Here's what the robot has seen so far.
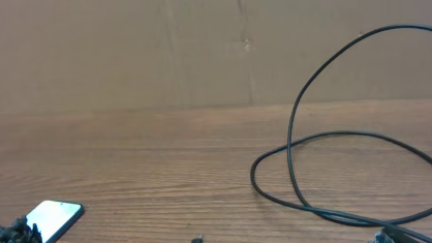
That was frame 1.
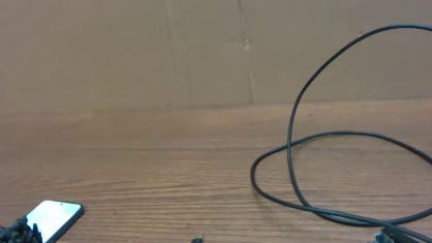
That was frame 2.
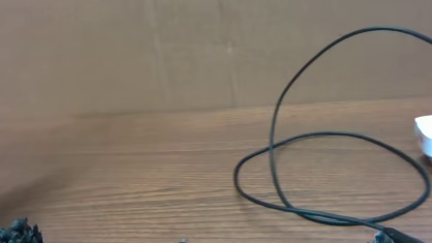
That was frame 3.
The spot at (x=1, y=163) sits 617 millimeters from the camera.
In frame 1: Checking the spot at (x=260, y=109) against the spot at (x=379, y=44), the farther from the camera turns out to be the spot at (x=260, y=109).
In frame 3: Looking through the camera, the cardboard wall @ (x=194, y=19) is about 610 millimeters away.
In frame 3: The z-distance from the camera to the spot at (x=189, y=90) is 671 millimeters.
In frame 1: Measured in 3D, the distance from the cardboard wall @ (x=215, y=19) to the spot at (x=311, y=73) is 199 millimeters.
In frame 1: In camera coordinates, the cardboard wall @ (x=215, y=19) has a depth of 609 millimeters.
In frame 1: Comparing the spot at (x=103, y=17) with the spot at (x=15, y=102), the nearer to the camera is the spot at (x=103, y=17).
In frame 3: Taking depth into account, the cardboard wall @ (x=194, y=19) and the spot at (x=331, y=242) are 443 millimeters apart.
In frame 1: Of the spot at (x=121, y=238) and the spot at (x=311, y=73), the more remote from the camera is the spot at (x=311, y=73).
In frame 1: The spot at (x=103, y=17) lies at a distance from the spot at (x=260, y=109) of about 366 millimeters.
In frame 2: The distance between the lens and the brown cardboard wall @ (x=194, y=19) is 622 millimeters.
